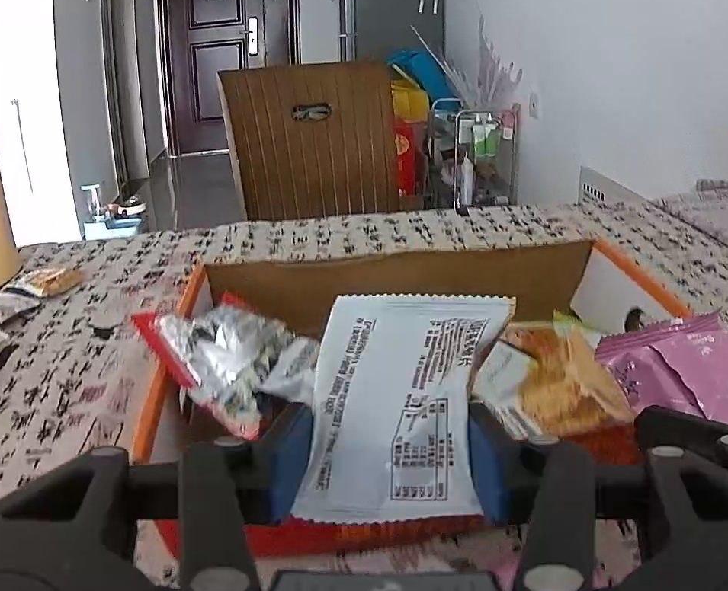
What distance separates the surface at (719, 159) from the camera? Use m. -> 1.03
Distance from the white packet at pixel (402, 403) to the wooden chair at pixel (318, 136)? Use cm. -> 115
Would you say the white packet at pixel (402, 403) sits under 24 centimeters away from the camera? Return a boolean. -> true
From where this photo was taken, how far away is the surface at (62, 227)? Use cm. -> 261
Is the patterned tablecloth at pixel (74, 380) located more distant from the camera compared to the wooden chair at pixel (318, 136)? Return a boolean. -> false
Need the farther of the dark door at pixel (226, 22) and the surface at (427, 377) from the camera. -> dark door at pixel (226, 22)
